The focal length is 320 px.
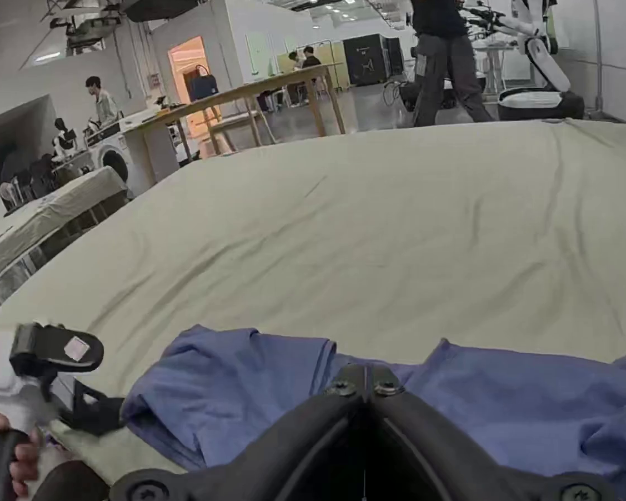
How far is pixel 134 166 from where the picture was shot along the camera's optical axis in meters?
2.477

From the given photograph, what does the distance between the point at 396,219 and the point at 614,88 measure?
10.475 ft

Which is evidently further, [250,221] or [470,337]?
[250,221]

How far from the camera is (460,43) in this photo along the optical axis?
1.877 metres

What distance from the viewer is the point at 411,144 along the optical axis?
827 millimetres

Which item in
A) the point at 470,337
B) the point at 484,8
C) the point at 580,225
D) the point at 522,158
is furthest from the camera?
the point at 484,8

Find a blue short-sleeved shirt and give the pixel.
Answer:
(526, 407)

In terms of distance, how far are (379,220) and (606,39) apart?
3.314m

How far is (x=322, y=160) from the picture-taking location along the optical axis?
0.876 m

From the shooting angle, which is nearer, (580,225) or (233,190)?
(580,225)

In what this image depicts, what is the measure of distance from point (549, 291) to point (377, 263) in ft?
0.701

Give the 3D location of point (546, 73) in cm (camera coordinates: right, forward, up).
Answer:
(173.9, 168.6, 137.0)

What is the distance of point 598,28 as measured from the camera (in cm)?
158.0

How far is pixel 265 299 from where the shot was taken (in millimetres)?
398

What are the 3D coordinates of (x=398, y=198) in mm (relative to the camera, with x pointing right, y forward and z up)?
(153, 547, 95)

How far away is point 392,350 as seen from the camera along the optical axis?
0.923 ft

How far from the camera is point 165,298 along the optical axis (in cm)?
45.9

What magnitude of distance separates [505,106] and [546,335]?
2427mm
